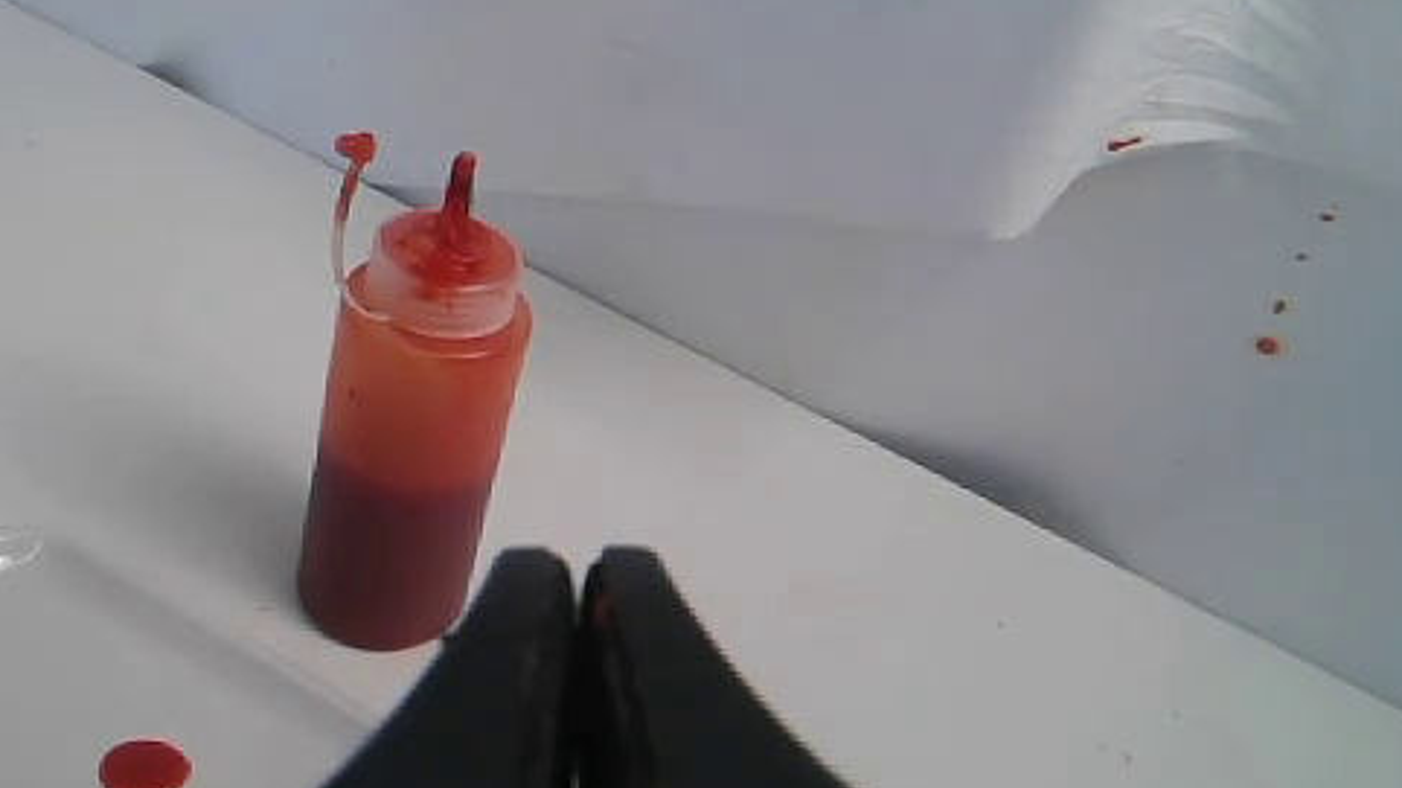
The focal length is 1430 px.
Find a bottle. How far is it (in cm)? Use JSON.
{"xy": [434, 312], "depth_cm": 48.3}
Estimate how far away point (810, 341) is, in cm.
75.6
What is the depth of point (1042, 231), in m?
0.668
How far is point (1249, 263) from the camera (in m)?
0.630
